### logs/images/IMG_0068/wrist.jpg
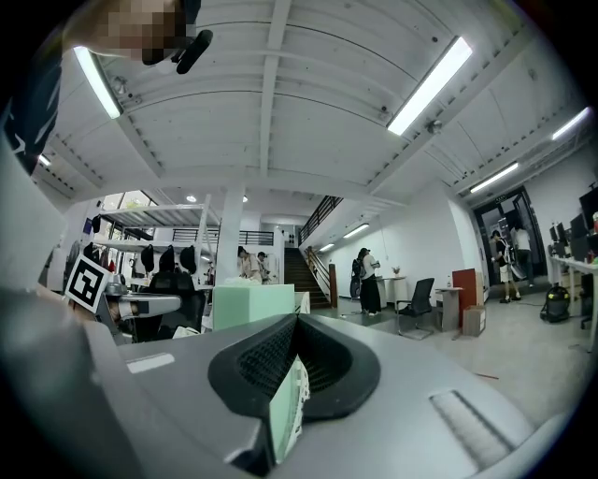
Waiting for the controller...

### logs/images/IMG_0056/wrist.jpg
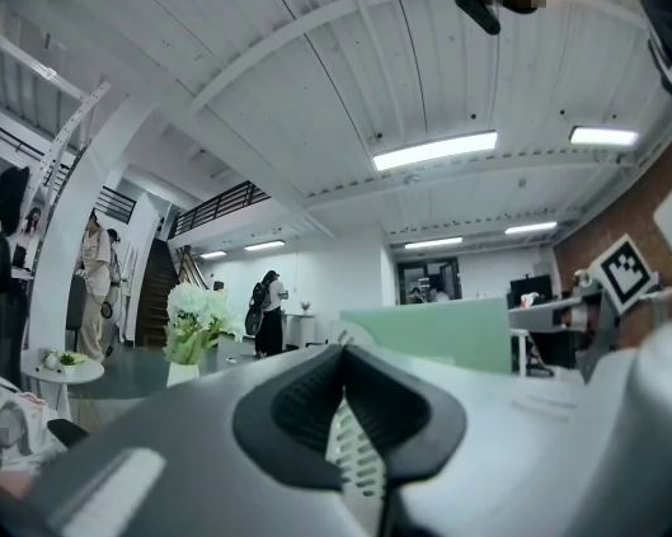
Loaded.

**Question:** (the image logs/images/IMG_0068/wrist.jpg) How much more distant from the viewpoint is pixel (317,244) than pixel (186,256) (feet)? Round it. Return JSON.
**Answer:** {"value_ft": 13}

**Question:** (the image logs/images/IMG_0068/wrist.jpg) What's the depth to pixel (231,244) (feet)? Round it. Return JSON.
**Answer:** {"value_ft": 6}

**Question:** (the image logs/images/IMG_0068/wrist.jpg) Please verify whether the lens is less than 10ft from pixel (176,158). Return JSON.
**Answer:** {"value": true}

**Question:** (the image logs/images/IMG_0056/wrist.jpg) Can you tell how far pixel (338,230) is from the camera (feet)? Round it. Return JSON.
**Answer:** {"value_ft": 13}

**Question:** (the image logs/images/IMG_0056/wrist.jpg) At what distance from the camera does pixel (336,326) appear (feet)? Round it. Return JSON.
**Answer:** {"value_ft": 1}

